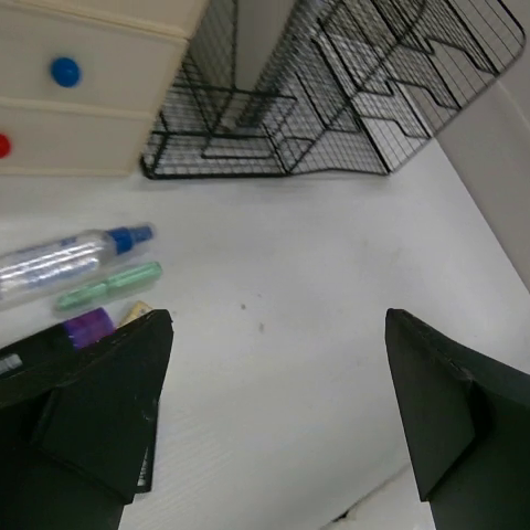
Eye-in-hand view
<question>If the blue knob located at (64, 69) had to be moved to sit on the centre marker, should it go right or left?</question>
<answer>right</answer>
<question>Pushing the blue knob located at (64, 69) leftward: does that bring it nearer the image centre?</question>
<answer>no</answer>
